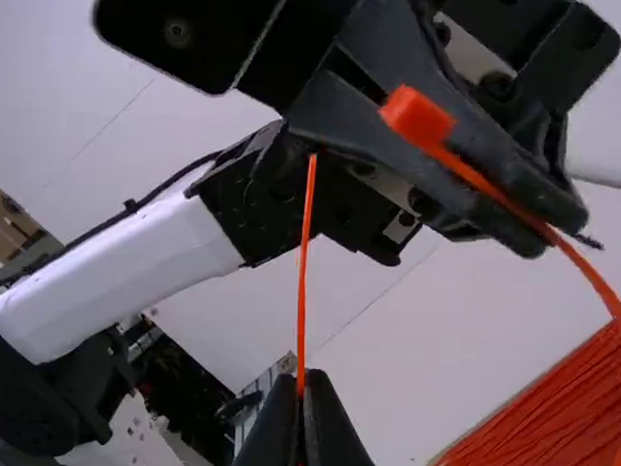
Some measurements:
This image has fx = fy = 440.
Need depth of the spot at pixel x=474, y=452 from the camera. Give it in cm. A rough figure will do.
51 cm.
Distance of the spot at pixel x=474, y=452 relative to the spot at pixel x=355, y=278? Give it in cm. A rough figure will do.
43 cm.
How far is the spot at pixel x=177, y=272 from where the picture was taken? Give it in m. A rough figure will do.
0.26 m.
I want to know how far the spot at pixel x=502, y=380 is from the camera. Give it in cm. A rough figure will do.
57 cm.
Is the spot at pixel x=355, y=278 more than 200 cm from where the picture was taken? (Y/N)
N.
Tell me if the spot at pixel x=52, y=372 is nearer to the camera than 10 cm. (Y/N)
N.
